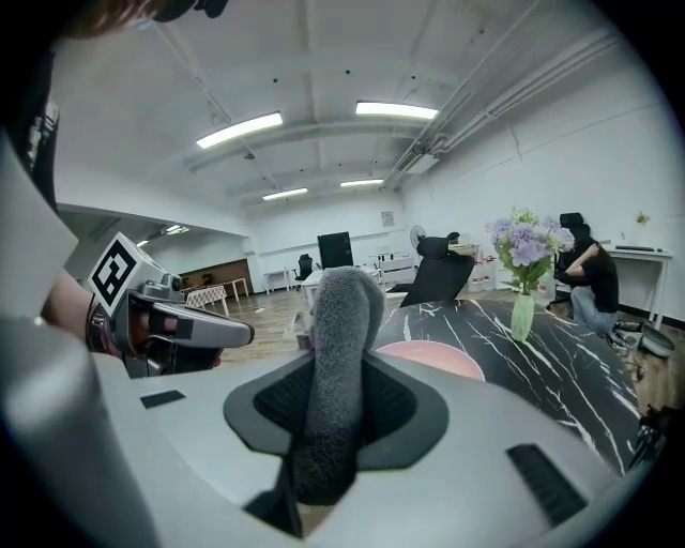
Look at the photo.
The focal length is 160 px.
- Which sits in front relative to the camera, the spot at pixel (420, 212) or the spot at pixel (343, 320)? Answer in a sentence.
- That would be the spot at pixel (343, 320).
- From the camera, how far is the spot at pixel (406, 191)? Tell me briefly.
- Roughly 5.14 m from the viewpoint.
- Point to a plate. Answer "n/a" if you can't see it.
- (439, 360)
